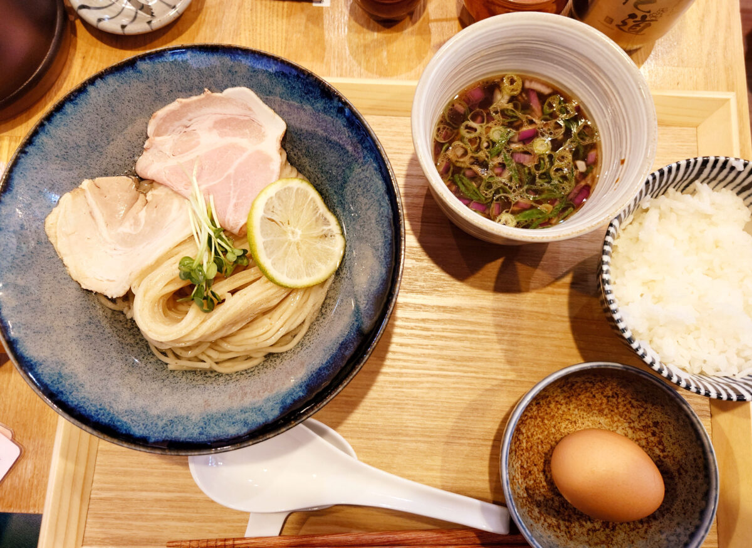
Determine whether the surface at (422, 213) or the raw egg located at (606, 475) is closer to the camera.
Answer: The raw egg located at (606, 475)
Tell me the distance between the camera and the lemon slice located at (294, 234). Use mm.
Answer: Approximately 291 mm
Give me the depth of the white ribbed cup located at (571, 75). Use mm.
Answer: Approximately 301 mm
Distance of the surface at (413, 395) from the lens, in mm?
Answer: Approximately 317 mm
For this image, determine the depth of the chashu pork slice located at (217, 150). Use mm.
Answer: Approximately 308 mm
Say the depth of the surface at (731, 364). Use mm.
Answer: Approximately 287 mm
